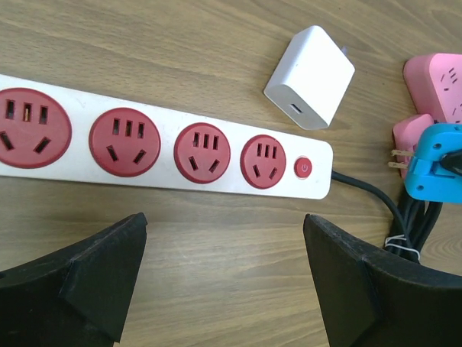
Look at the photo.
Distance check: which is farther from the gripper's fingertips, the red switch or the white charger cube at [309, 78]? white charger cube
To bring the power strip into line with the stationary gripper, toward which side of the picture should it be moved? right
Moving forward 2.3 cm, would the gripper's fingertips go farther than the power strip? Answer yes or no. No.
